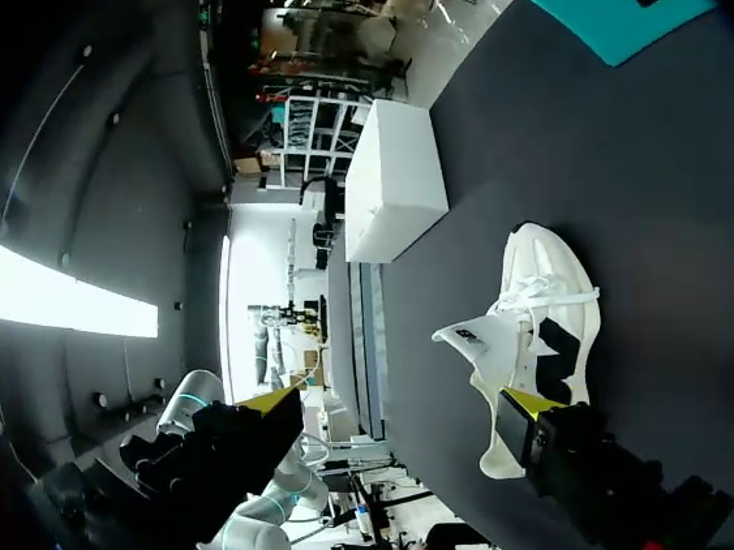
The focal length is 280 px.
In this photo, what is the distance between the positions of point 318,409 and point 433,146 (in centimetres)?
449.2

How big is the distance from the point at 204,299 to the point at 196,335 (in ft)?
2.174

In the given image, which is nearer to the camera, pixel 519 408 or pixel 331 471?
pixel 519 408

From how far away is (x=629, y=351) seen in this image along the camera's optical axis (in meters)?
0.166

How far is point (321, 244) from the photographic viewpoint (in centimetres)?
380.5

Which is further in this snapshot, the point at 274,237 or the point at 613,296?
the point at 274,237

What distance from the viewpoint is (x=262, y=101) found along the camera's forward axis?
261.9 cm

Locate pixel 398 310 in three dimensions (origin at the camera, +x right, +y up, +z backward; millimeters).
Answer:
(92, -106, -805)

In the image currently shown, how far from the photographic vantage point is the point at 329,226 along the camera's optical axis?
11.948 ft

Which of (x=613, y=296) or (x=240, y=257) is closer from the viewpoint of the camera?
(x=613, y=296)

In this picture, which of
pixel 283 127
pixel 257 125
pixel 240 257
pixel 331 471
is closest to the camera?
pixel 331 471

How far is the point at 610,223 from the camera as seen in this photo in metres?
0.193

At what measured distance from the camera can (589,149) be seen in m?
0.207

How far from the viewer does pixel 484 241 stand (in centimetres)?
41.6

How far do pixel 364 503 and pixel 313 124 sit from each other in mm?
4066

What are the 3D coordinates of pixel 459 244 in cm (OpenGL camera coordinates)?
(17.1, 5.9, -48.9)

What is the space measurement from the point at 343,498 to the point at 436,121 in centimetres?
547.7

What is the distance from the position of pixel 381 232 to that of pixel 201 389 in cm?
50.4

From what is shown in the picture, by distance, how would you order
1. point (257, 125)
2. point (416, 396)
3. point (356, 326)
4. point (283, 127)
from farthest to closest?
point (283, 127) → point (257, 125) → point (356, 326) → point (416, 396)

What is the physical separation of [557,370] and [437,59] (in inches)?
116.25

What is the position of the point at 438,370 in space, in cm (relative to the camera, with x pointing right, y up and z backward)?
(15.4, -20.9, -55.6)

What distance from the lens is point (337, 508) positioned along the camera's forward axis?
377.4 centimetres

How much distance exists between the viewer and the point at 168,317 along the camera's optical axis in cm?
356.6
